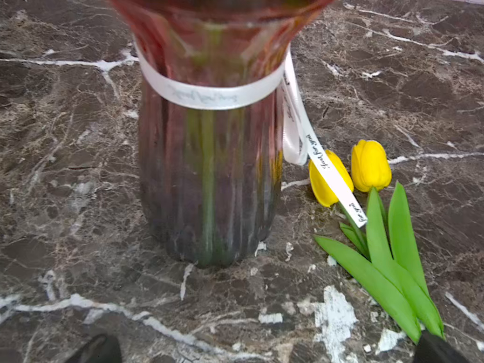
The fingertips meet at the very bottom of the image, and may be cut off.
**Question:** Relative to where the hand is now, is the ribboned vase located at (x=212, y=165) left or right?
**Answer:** left

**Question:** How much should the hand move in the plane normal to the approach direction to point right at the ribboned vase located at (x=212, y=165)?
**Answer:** left: 2.5 cm; up: 2.6 cm

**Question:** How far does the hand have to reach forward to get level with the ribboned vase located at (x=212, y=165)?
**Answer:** 6.8 cm

